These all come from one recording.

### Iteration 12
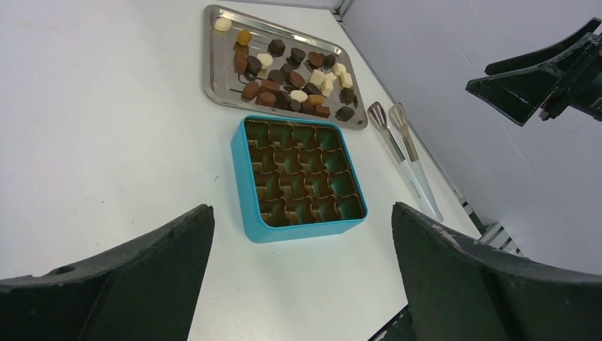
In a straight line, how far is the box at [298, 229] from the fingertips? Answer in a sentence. Distance from the claw tips to the box at [298, 229] is estimated at 274 mm.

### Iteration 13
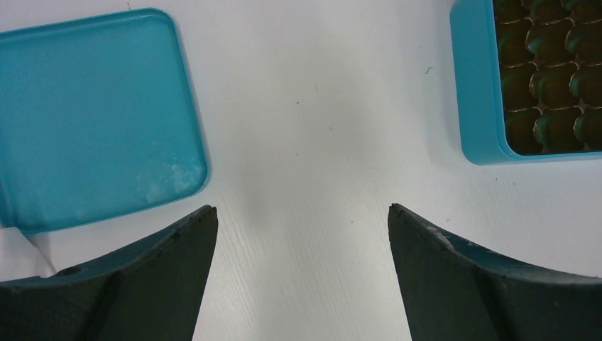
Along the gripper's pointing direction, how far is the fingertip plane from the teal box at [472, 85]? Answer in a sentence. Along where the gripper points, the separation between its tips and the teal box at [472, 85] is 172 mm.

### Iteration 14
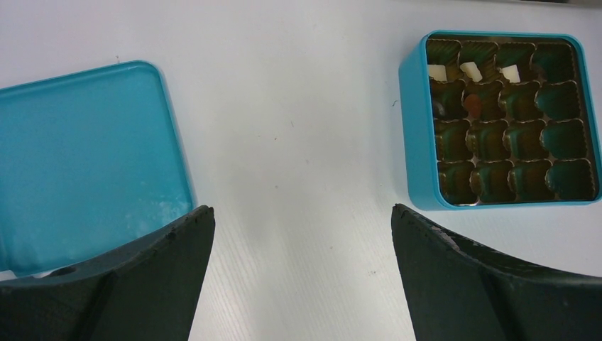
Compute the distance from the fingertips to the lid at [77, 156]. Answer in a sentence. The lid at [77, 156] is located 284 mm from the end effector's fingertips.
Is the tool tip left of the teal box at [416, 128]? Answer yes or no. Yes

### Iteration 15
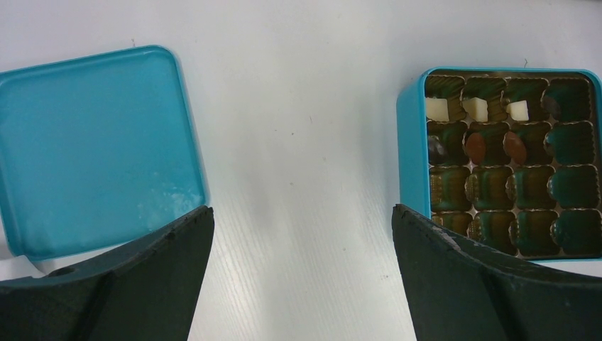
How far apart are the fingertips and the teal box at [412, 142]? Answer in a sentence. The teal box at [412, 142] lies roughly 186 mm from the fingertips.
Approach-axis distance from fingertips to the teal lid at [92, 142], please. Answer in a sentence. Along the tool axis, the teal lid at [92, 142] sits beyond the tool tip by 138 mm.
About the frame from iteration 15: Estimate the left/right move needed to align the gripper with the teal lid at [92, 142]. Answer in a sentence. Measured sideways from the fingers, the position of the teal lid at [92, 142] is 211 mm left.
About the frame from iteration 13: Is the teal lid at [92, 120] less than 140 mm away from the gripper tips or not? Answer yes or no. No
